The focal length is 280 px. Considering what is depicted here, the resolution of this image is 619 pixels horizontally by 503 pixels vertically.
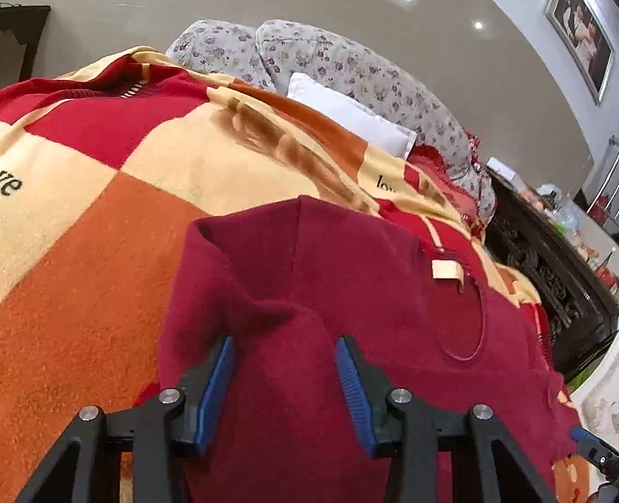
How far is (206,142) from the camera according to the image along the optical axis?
199 mm

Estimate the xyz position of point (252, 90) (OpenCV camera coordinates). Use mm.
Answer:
(-80, -245, 369)

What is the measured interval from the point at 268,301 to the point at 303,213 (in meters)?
0.062

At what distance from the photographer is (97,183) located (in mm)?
135

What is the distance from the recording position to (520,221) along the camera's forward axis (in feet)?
3.391

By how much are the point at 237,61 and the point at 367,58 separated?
0.400m

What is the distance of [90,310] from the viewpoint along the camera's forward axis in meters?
0.095

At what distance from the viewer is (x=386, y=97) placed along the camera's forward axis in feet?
2.553

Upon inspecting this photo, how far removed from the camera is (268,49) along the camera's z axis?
67.0 cm

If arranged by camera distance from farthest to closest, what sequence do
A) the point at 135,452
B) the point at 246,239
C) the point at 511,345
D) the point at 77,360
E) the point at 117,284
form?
1. the point at 511,345
2. the point at 246,239
3. the point at 117,284
4. the point at 77,360
5. the point at 135,452

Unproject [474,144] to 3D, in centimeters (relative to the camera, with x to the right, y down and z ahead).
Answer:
(70.0, -45.6, 97.9)

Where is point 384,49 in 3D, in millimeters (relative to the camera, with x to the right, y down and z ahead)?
(329, -846, 929)

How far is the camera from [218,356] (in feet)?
0.298

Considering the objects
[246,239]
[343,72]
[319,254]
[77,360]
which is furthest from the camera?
[343,72]

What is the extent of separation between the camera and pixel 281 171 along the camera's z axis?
21.3 cm

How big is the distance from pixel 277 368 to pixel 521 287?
749 millimetres

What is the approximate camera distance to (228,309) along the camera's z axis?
112 mm

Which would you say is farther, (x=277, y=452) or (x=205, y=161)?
(x=205, y=161)

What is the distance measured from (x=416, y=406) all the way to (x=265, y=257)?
0.105 metres

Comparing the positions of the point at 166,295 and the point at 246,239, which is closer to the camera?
the point at 166,295

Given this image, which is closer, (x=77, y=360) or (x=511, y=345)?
(x=77, y=360)

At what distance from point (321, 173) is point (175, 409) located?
25.6 centimetres

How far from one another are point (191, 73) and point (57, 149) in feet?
0.864
